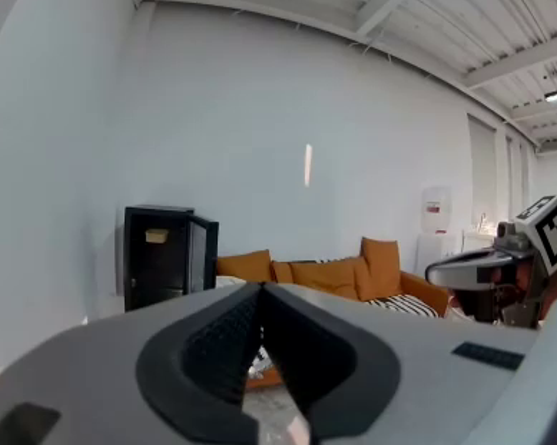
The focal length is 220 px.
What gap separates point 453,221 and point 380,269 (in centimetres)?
150.2

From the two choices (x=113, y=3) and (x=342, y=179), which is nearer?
(x=113, y=3)

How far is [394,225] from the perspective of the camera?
2097 mm

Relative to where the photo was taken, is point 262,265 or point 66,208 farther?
point 262,265

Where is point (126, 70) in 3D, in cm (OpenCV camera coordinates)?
(-115.6, -111.6, 114.8)

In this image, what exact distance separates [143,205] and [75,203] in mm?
460

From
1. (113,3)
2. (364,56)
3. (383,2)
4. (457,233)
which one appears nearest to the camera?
(113,3)

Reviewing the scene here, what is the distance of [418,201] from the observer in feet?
7.17

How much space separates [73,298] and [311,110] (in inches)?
87.08

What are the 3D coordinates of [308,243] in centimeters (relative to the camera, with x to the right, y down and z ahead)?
(24.9, 18.0, 181.4)

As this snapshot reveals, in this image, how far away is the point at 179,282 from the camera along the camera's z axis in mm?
1372

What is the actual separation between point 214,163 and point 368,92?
5.547 feet

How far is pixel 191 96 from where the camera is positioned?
4.499 ft

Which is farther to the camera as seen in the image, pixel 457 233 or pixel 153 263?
pixel 457 233

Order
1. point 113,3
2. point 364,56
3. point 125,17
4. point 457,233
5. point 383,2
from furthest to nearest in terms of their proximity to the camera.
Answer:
point 457,233 > point 364,56 > point 383,2 > point 125,17 > point 113,3

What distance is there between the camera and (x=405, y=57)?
1.81 metres

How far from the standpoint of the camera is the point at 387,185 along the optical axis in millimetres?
2018

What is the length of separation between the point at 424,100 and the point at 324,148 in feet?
5.44

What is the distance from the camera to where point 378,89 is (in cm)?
189.6

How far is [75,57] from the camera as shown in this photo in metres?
0.63

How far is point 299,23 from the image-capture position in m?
1.53

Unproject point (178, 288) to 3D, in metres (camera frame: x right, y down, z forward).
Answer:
(-0.657, 0.461, 1.368)

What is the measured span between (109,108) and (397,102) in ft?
8.98
